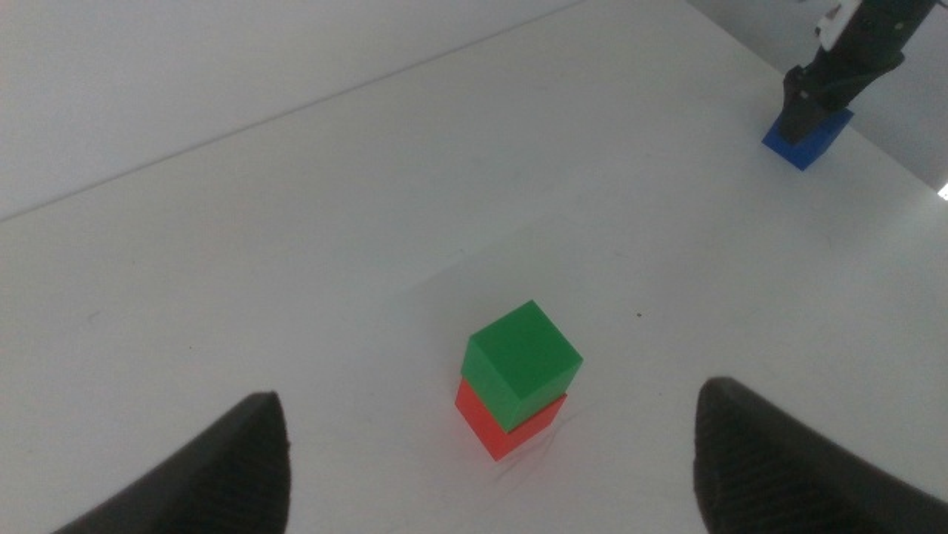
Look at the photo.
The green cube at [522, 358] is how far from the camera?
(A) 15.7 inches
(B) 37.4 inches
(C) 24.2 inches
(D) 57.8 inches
A
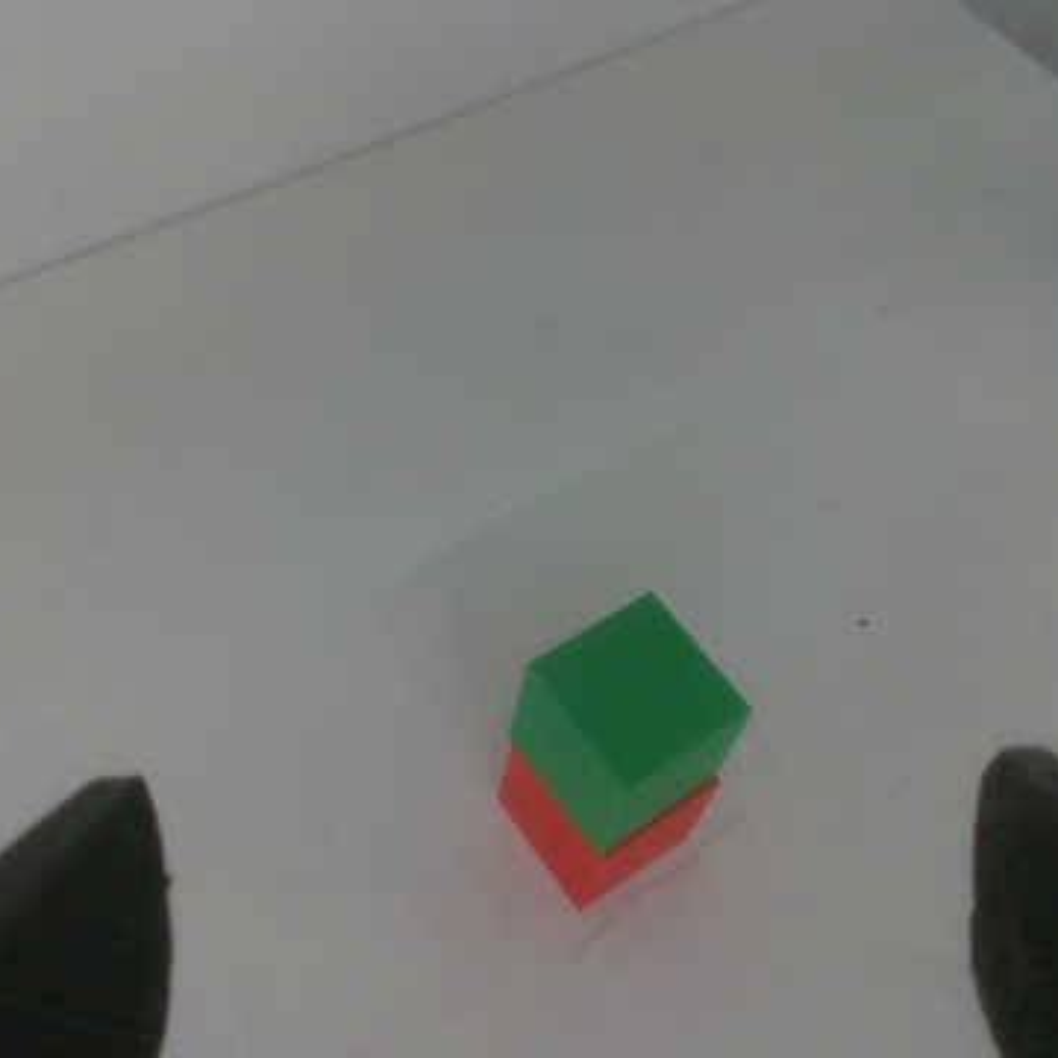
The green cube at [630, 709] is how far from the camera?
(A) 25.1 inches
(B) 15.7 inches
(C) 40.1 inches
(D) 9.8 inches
B
